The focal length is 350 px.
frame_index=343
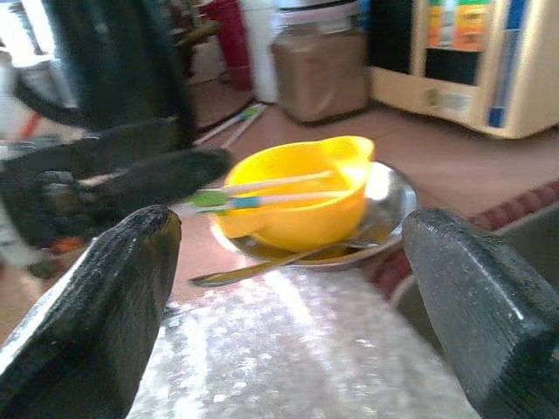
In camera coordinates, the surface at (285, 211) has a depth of 23.4 centimeters.
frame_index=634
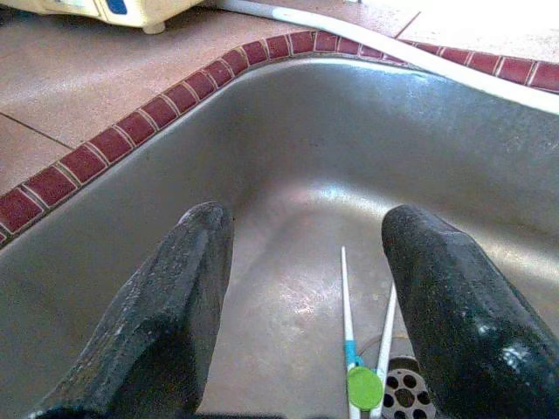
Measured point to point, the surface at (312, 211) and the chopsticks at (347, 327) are 11.2 centimeters apart.
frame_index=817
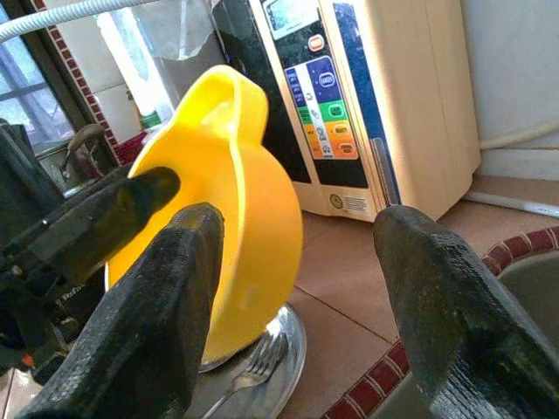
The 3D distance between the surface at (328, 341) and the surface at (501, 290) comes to 23.8 centimeters.
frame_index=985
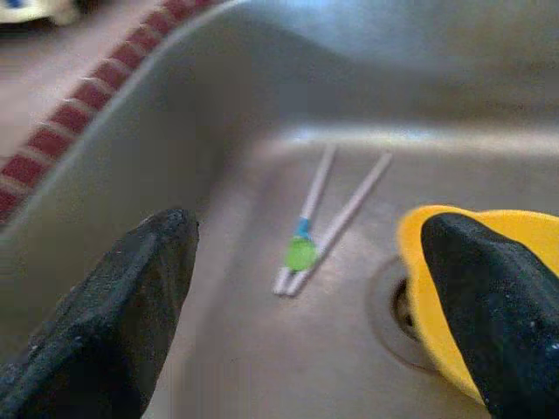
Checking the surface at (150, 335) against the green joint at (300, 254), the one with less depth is the surface at (150, 335).
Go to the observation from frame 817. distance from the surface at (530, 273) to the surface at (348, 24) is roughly 25.9 centimeters
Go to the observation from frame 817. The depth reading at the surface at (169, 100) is 43.9 centimeters.
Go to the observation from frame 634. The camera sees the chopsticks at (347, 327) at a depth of 27.4 centimeters.
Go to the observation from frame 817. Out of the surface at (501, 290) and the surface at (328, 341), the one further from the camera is the surface at (328, 341).
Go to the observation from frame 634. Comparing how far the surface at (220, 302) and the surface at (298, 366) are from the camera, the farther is the surface at (298, 366).
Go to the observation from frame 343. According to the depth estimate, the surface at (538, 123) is 33.9 centimeters from the camera.
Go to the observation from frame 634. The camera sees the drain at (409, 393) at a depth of 24.6 centimeters.
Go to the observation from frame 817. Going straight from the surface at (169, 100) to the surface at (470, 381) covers 44.6 centimeters.
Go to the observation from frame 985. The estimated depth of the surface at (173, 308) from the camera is 8.1 centimeters.
